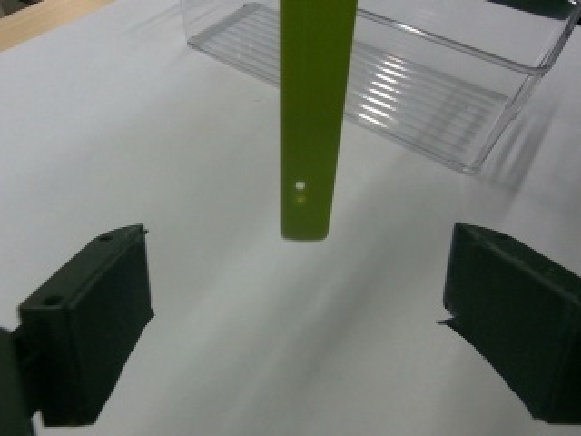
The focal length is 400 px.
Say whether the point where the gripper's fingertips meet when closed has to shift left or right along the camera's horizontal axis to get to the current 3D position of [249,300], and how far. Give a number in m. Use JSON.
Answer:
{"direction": "left", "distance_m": 0.024}

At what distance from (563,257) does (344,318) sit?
0.134 meters

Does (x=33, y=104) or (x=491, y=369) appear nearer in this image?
(x=491, y=369)

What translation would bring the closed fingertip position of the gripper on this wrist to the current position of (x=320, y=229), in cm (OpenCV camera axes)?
(0.6, -0.4, 0.6)

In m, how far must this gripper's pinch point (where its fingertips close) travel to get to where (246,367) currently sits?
0.092

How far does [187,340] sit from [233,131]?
147 millimetres

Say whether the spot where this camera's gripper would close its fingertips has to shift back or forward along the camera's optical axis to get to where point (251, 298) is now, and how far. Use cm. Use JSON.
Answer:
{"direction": "forward", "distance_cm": 8.6}

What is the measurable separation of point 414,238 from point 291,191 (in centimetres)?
14.1

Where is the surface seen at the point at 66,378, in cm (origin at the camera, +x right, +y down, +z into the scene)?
(-3.8, 2.8, 6.5)

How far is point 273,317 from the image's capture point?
0.195 meters

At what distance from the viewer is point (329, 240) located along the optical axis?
224mm

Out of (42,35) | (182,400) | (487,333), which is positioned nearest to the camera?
(487,333)

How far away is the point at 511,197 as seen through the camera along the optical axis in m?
0.254

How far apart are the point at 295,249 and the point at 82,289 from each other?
15.7 centimetres

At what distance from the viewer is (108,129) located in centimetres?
26.5

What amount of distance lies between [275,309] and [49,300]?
0.460 feet

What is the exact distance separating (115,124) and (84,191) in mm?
62

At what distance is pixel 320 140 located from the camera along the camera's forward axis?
10.0 cm

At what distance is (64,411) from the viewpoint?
67 mm

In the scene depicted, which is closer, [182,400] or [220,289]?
[182,400]

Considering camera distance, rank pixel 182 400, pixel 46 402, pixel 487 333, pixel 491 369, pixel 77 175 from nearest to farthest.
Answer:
pixel 46 402
pixel 487 333
pixel 182 400
pixel 491 369
pixel 77 175

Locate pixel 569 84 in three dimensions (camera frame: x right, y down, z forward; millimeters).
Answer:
(227, -109, 334)

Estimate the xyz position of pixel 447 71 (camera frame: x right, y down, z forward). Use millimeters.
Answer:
(128, -120, 329)

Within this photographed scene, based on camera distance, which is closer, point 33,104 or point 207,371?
point 207,371

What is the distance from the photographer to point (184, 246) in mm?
214

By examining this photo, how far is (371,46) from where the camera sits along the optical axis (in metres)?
0.345

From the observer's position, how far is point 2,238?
208 mm
